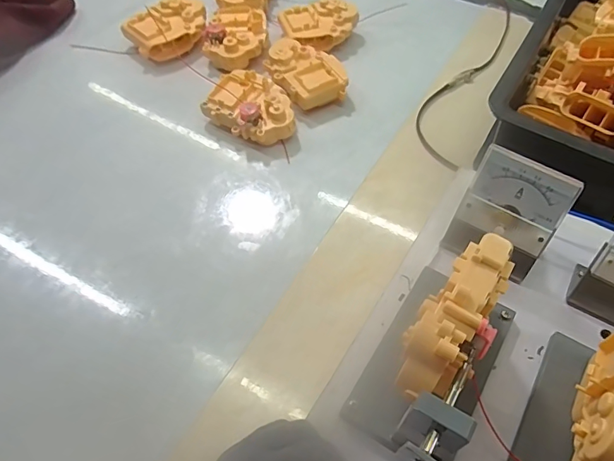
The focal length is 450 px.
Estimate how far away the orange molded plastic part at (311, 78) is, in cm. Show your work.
Edge pixels: (277, 40), (339, 101)
True span ~ 10.1 cm
Span in the image = sqrt((339 - 277)**2 + (101 - 40)**2) = 87 px
Depth = focal length * true span / span in the image = 450 * 10.1 / 87 = 52.2 cm
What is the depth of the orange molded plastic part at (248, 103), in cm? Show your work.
Edge pixels: (211, 90), (294, 133)
True span ~ 10.2 cm
Span in the image = sqrt((294 - 211)**2 + (133 - 90)**2) = 93 px
Depth = focal length * true span / span in the image = 450 * 10.2 / 93 = 49.4 cm
